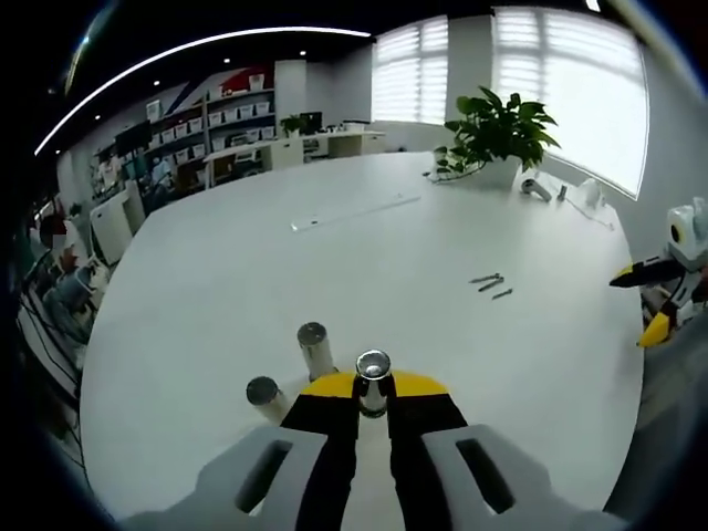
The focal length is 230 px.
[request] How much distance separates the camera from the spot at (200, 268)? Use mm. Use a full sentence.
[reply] The distance between the lens and the spot at (200, 268) is 298mm.
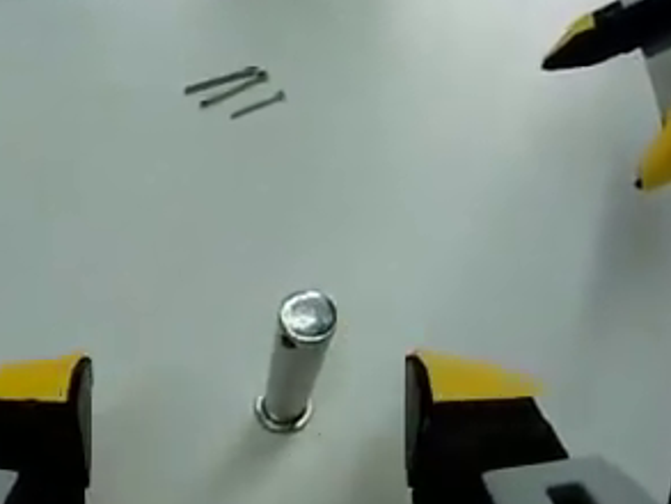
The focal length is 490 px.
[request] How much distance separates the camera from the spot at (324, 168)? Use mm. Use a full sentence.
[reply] The distance between the lens and the spot at (324, 168) is 239mm.
